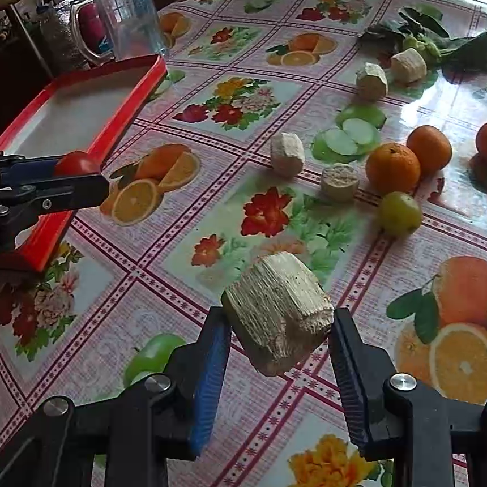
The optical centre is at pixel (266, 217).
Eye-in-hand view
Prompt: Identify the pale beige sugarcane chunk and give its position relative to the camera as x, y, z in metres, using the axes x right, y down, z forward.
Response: (0.000, 0.027, 0.107)

